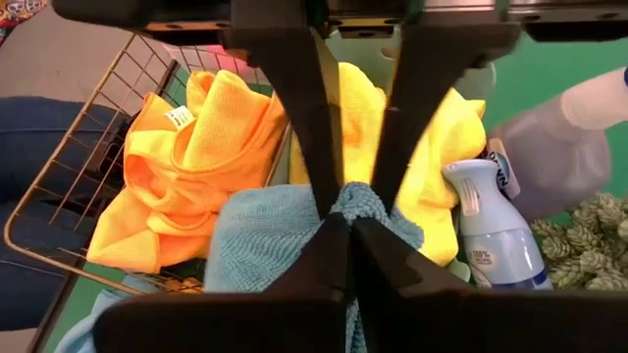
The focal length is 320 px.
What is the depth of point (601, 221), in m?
0.278
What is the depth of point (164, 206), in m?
0.331
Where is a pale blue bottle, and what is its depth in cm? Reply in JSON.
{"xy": [506, 264], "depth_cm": 27.5}
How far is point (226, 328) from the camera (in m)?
0.034
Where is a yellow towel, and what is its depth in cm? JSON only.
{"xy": [452, 142], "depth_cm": 30.0}
